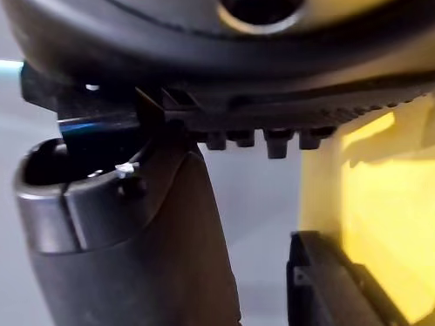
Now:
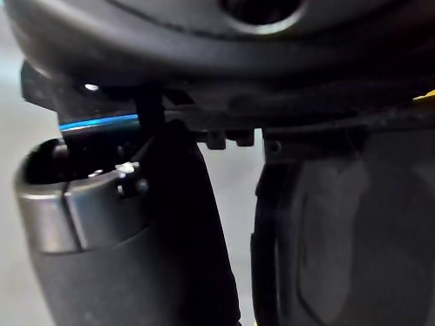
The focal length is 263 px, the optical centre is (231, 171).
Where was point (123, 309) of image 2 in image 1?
moved
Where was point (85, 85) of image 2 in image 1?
on the gripper
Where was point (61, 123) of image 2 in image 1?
on the gripper
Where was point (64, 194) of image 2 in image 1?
on the gripper
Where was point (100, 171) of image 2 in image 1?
on the gripper
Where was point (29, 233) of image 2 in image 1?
on the gripper
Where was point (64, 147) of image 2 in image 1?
on the gripper
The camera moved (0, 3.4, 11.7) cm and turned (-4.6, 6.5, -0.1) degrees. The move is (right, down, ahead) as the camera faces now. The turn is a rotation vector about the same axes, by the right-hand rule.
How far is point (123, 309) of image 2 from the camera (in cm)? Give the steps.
Match in image 1: it moved, so can't triangulate
Depth ≈ 6.2 cm
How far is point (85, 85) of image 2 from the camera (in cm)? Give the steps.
Match in image 1: it moves with the camera, so can't triangulate
Depth ≈ 6.2 cm
